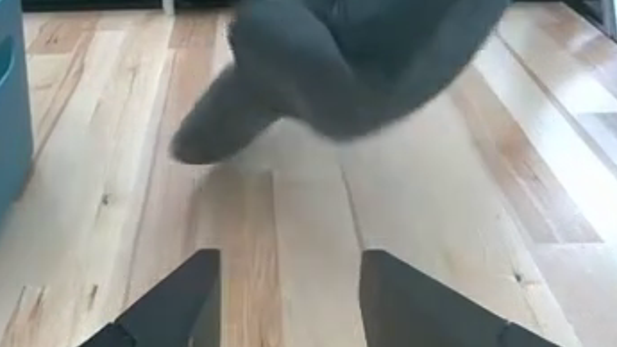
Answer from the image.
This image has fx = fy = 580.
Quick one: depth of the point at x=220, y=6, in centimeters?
60.3 cm
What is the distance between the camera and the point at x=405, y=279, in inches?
3.6 in
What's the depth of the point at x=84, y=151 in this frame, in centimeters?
38.2 cm
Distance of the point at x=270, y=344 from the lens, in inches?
10.4 in
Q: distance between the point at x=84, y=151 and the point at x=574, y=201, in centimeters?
31.2 cm
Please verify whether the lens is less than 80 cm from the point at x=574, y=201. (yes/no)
Yes
